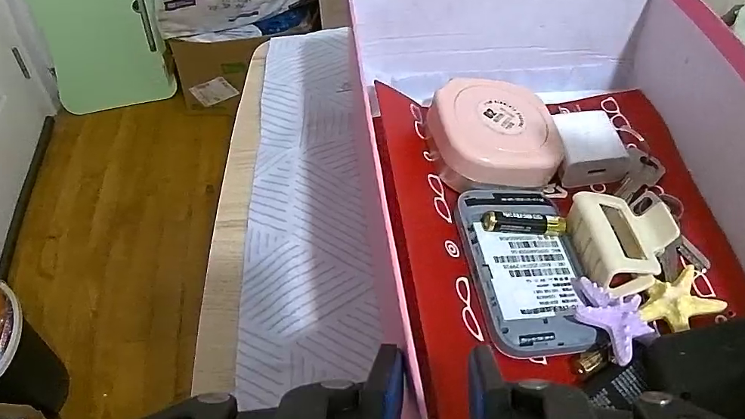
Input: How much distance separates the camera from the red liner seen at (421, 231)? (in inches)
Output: 11.4 in.
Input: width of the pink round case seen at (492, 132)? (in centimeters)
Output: 7.9 cm.
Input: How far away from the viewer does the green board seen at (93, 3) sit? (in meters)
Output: 1.172 m.
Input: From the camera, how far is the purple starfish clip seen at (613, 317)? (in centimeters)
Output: 25.3 cm.
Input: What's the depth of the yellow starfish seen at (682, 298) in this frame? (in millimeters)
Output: 273 mm.
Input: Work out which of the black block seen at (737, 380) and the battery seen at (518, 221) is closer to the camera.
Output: The black block.
